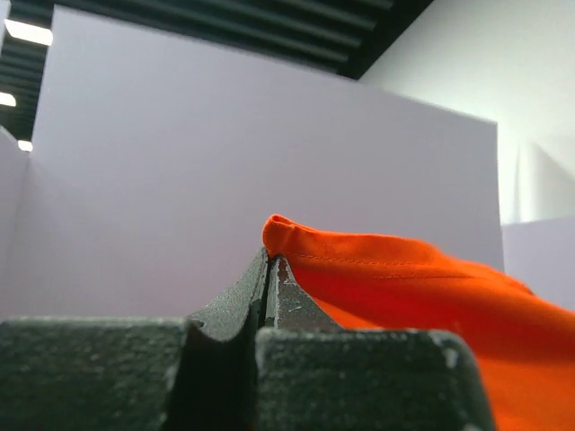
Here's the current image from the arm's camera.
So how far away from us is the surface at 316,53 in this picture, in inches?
That's 87.5 inches.
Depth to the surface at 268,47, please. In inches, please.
Approximately 87.5 inches.
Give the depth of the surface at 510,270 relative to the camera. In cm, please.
That's 98.7 centimetres.
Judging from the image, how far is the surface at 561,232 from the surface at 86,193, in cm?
approx 111.3 centimetres
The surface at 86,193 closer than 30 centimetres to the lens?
No
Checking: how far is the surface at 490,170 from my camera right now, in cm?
About 104.7 centimetres.
